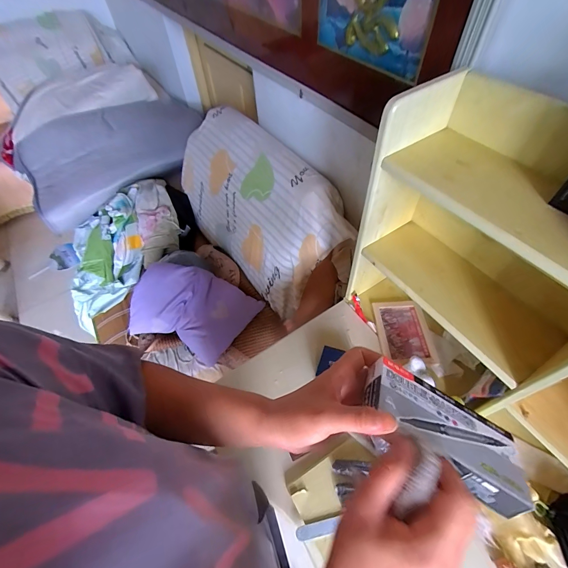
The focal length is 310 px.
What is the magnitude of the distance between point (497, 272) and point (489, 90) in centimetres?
32.0

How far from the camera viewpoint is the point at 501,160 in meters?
0.460

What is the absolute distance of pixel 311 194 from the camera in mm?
948

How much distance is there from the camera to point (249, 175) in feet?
3.511

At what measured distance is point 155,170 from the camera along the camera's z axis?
168.0 cm

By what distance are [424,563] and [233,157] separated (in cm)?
124.6

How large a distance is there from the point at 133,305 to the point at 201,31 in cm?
130.4

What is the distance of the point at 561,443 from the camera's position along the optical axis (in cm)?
47.5

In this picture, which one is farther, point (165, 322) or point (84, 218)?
point (84, 218)

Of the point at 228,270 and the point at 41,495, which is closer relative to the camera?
the point at 41,495

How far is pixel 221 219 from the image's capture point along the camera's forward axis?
49.34 inches

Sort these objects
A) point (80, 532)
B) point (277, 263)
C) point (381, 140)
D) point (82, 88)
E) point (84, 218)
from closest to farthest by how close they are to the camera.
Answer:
point (80, 532)
point (381, 140)
point (277, 263)
point (84, 218)
point (82, 88)

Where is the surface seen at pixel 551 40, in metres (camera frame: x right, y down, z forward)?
(0.368, -0.335, 0.420)

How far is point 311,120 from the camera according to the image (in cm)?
101.0

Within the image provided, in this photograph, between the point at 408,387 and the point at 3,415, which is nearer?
the point at 3,415

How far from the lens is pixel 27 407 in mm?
190

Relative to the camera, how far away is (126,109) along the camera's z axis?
1.947 m

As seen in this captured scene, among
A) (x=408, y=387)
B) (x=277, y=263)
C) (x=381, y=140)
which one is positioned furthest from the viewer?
(x=277, y=263)

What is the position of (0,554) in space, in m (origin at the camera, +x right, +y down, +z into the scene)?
(-0.125, 0.119, 0.134)

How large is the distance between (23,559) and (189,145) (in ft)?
4.923

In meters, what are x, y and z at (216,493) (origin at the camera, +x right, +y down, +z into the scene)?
(-0.057, 0.178, 0.259)

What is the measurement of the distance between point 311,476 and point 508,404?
14.43 inches

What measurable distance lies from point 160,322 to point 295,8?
1006mm
